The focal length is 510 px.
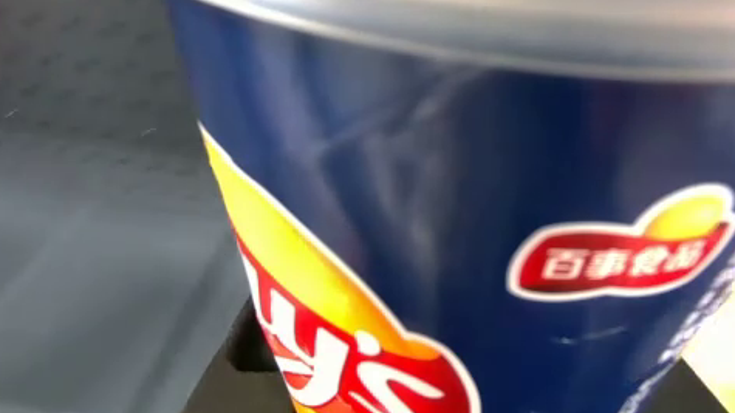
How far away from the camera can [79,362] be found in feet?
1.069

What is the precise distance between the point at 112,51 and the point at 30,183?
0.188m

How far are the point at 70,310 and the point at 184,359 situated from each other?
0.096 m

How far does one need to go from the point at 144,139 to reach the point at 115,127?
0.070ft

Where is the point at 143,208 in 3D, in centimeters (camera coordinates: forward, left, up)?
(43.2, 18.7, -0.2)

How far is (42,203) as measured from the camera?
446 millimetres

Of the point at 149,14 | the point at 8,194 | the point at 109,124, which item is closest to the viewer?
the point at 149,14

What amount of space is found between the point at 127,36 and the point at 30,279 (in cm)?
19.8

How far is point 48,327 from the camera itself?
0.347 meters

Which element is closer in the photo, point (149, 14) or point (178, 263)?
point (149, 14)

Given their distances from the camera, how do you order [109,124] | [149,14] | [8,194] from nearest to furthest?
[149,14] < [109,124] < [8,194]

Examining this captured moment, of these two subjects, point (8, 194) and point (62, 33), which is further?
point (8, 194)

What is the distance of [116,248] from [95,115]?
0.339ft

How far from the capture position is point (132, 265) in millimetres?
391

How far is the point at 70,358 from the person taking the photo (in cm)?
32.9

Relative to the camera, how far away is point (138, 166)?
397 millimetres

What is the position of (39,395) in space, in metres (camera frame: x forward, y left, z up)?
(0.309, 0.199, -0.115)

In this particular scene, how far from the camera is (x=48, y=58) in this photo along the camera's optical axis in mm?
344

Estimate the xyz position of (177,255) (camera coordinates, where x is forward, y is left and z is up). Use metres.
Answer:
(0.399, 0.147, -0.039)

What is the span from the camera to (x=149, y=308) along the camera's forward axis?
359mm

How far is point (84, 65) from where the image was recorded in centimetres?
34.0

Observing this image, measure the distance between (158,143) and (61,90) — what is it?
0.229 ft

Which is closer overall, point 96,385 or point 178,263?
point 96,385
